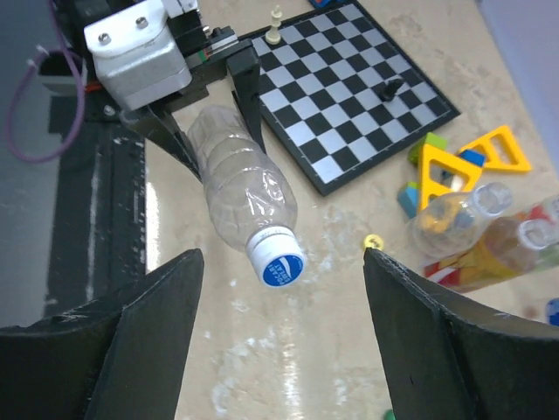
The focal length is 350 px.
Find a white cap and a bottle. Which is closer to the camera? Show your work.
White cap: pixel (278, 260), depth ~ 19.1 cm
Bottle: pixel (249, 194), depth ~ 21.7 cm
Compare the depths: 19.1 < 21.7
Closer to the camera: white cap
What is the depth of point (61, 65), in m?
0.506
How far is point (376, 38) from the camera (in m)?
0.633
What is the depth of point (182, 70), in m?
0.179
